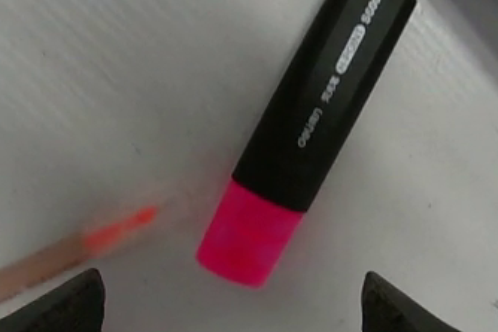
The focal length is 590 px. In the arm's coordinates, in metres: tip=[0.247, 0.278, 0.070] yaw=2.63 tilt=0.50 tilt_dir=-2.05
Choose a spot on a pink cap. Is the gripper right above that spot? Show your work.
Pink cap: pixel (249, 232)
Going straight down, the gripper lands at: (238, 221)
Gap right in the image ≈ 0.004 m
Gap up in the image ≈ -0.005 m
Image right, in the arm's axes = (cos(yaw), sin(yaw)) = (cos(2.63), sin(2.63)) = (-0.872, 0.490)
Image up, in the arm's axes = (-sin(yaw), cos(yaw)) = (-0.490, -0.872)
Move = gap right · image right + gap up · image up = 0.004 · (-0.872, 0.490) + (-0.005) · (-0.490, -0.872) = (-0.001, 0.006) m
Target = tip + move = (0.247, 0.278) + (-0.001, 0.006) = (0.246, 0.284) m
Length of the move = √((-0.001)² + 0.006²) = 0.006 m
Lined up (within 0.02 m)? 0.006 < 0.02, so yes
